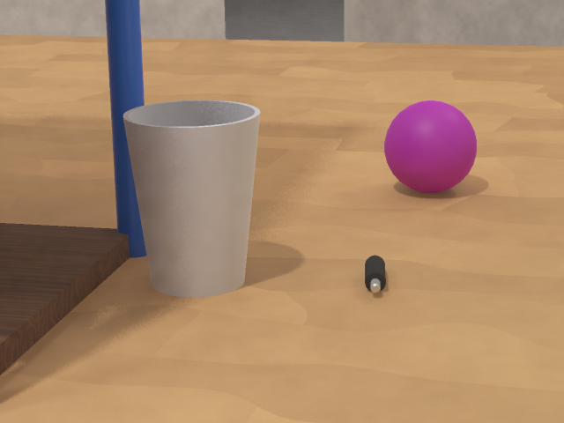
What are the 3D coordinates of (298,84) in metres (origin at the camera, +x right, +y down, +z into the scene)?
(0.017, -0.134, 1.382)

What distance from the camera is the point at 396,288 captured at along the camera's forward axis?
75.3 centimetres

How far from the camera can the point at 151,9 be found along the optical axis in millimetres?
3368

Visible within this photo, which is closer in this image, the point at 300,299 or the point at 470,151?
the point at 300,299

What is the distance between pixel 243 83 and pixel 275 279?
2.124 feet

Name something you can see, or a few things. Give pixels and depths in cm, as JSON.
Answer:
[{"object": "ball", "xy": [430, 146], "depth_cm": 91.4}]

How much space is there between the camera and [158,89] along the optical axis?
136.8 centimetres

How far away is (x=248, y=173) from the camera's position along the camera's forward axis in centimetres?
73.6

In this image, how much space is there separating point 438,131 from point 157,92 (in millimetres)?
503

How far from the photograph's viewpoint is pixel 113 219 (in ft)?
2.95

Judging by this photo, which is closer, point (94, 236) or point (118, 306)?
point (118, 306)

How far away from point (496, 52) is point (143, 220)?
2.956 feet

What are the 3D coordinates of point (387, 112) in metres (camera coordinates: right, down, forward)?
(0.099, -0.093, 1.233)

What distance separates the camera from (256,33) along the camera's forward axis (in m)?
2.48

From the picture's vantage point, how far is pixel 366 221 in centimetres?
88.5

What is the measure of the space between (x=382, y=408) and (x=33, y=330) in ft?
0.64

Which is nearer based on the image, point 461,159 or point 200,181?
point 200,181

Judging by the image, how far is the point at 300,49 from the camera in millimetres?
1606
